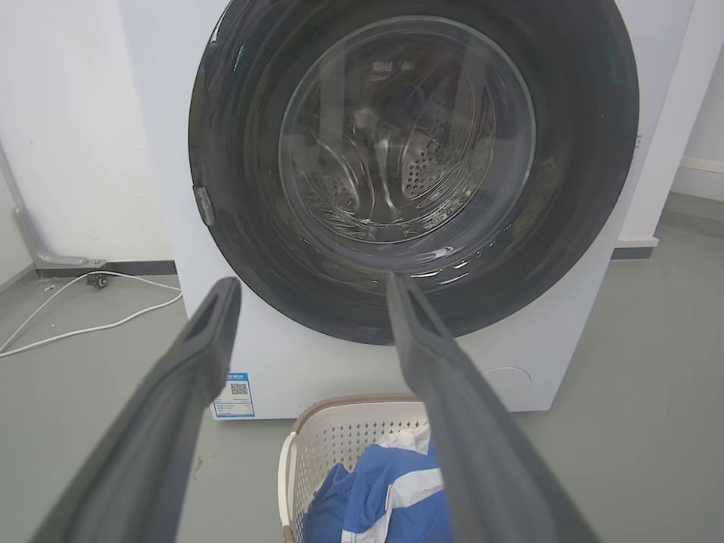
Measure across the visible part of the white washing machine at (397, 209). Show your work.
True size ≈ 59.1 cm
Edges: (168, 209), (626, 209)
Size in the image = 626 - 168 = 458 px
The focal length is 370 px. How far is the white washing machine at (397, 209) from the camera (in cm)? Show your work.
Depth = focal length × true size / size in the image = 370 × 59.1 / 458 = 47.7 cm
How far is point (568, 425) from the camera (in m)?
0.664
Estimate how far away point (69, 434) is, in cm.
68.1
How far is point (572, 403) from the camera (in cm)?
70.8
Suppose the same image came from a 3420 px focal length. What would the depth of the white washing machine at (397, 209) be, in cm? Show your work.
Depth = focal length × true size / size in the image = 3420 × 59.1 / 458 = 441.3 cm
